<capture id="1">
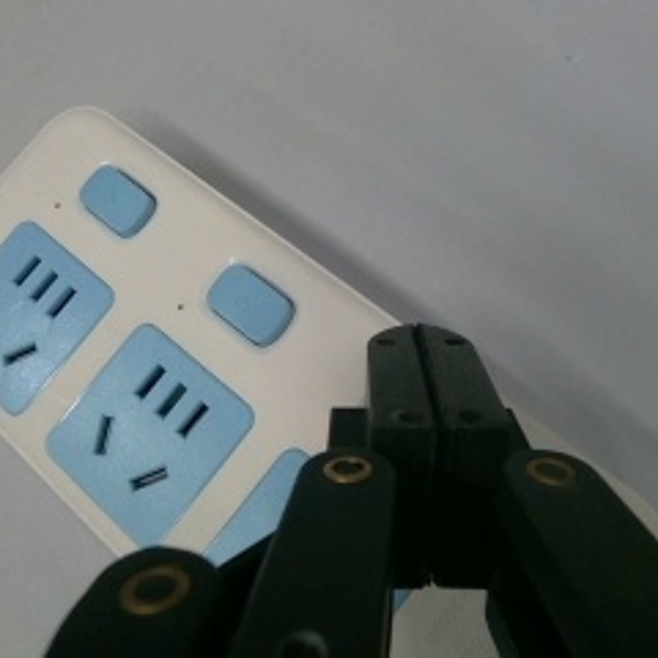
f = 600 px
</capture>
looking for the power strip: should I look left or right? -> left
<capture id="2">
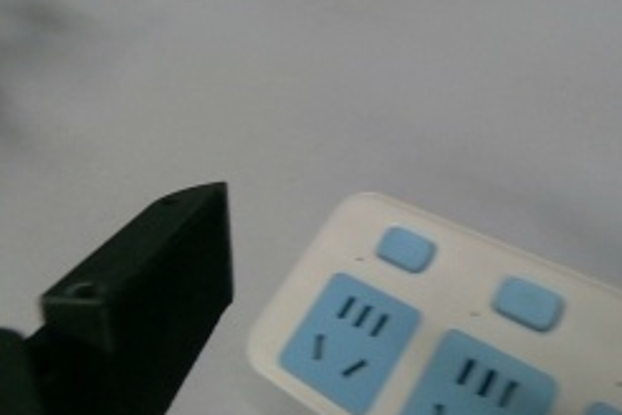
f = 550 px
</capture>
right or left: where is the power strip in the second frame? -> right
